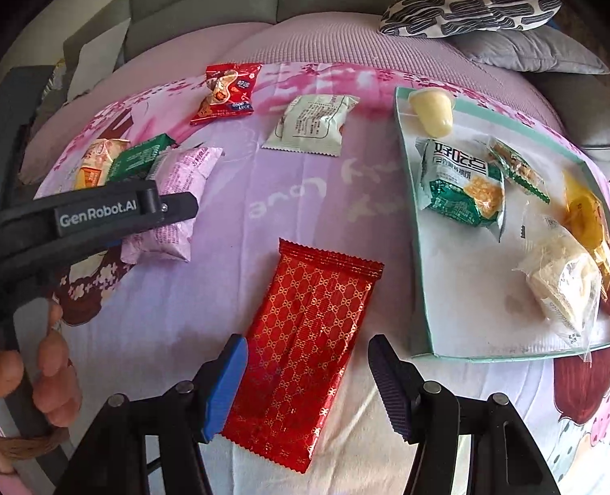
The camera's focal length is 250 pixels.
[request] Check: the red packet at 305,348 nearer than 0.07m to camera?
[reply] no
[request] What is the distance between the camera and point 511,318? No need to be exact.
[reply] 0.11m
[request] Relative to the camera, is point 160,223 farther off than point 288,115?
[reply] no
